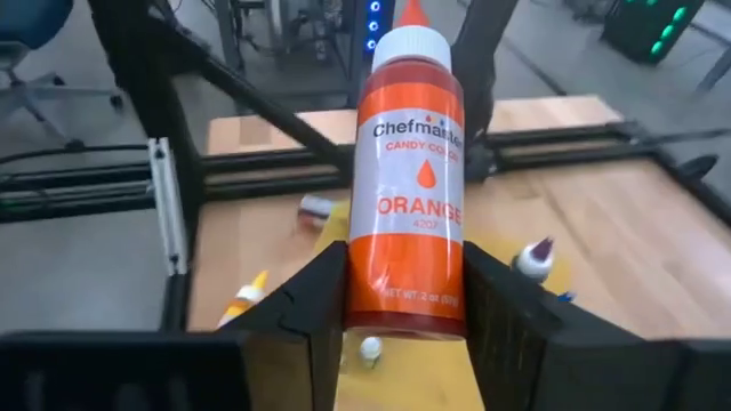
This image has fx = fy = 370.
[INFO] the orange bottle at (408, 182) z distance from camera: 0.091 m
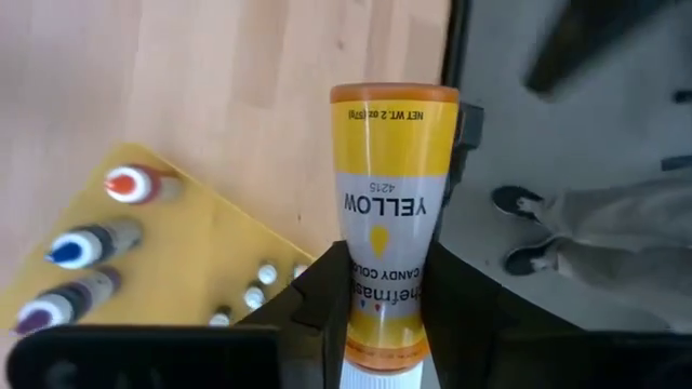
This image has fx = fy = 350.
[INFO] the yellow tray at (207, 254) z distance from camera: 0.373 m
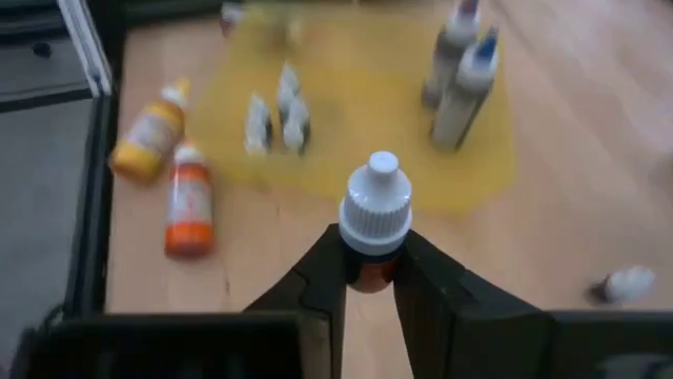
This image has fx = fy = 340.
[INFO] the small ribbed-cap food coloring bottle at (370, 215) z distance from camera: 0.076 m
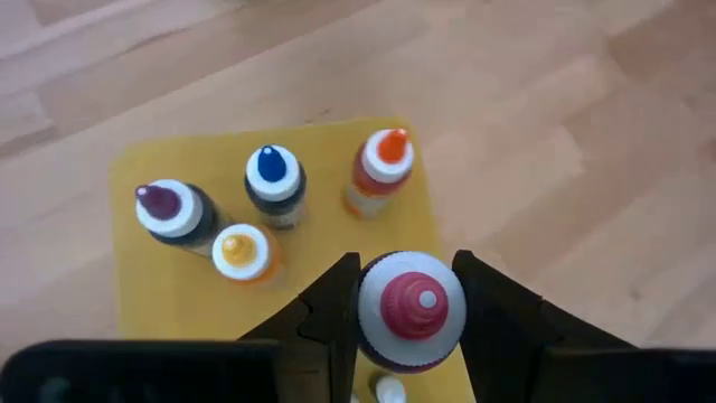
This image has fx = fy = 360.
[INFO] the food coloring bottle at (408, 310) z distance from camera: 0.082 m
